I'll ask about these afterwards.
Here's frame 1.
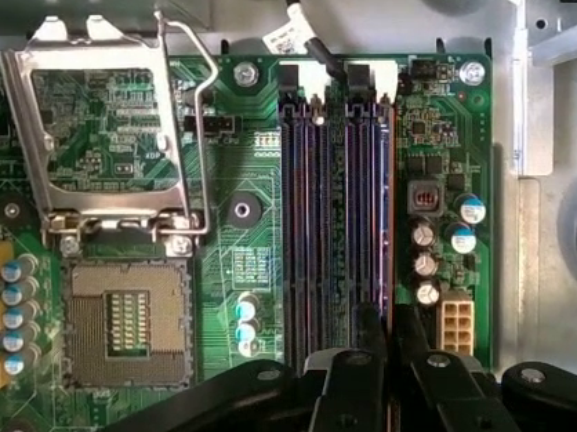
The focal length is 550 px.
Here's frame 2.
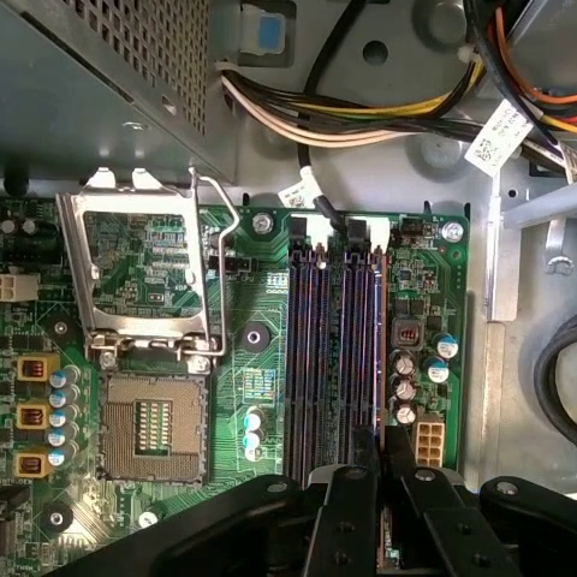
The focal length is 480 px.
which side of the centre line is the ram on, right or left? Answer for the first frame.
right
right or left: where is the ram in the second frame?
right
